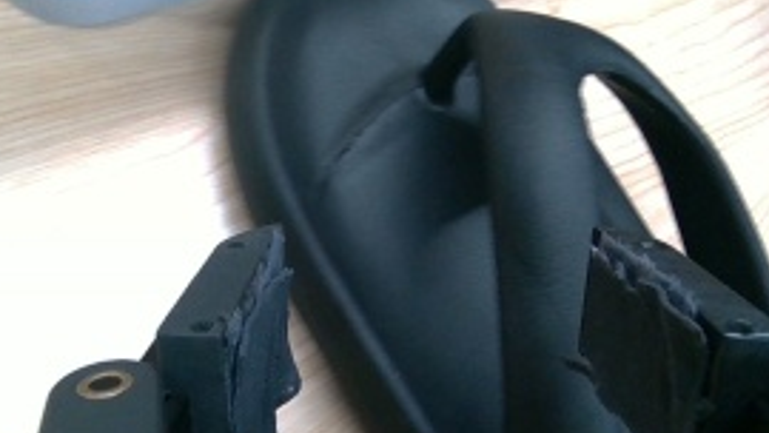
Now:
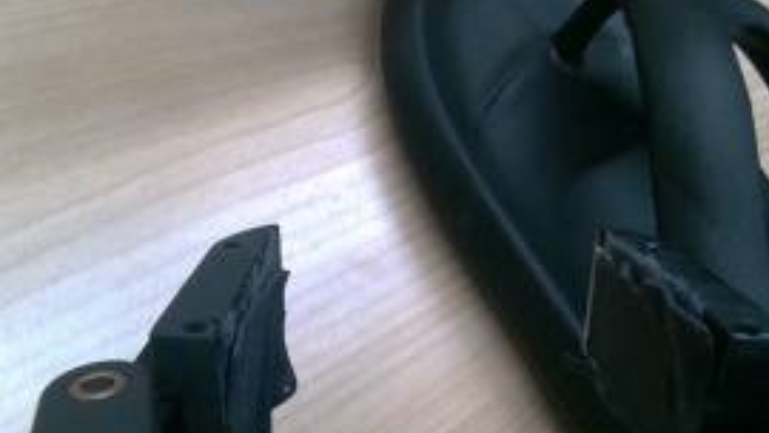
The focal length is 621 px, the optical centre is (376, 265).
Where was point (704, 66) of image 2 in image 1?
[548, 122]
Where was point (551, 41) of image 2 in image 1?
[418, 78]
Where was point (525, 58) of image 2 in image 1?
[387, 98]
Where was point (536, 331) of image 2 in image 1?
[374, 407]
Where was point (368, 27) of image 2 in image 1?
[220, 63]
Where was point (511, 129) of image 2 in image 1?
[364, 179]
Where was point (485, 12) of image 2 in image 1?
[343, 49]
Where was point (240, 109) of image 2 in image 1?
[61, 162]
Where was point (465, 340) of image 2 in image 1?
[307, 411]
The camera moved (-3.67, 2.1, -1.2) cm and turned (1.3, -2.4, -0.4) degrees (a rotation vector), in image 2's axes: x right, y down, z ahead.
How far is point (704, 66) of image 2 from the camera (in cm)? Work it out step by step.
Same point in image 1: (548, 122)
Lens distortion: small
Without the rotation = (548, 122) rotated by (-1.3, 2.4, 0.4) degrees = (576, 136)
Disparity in x = 576 - 704 = -128 px
Pixels from centre = 576 - 376 = 200 px
Depth = (focal length · move right - pixels from centre · move ahead) / disparity = (621 · (-3.67) - 200 · (-1.2)) / (-128) = (-2279.07 - (-240)) / (-128) = -2039.07 / (-128) = 15.9 cm
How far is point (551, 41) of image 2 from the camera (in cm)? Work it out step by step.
Same point in image 1: (418, 78)
Lens distortion: small
Without the rotation = (418, 78) rotated by (-1.3, 2.4, 0.4) degrees = (445, 93)
Disparity in x = 445 - 551 = -106 px
Pixels from centre = 445 - 376 = 69 px
Depth = (focal length · move right - pixels from centre · move ahead) / disparity = (621 · (-3.67) - 69 · (-1.2)) / (-106) = (-2279.07 - (-82.8)) / (-106) = -2196.27 / (-106) = 20.7 cm
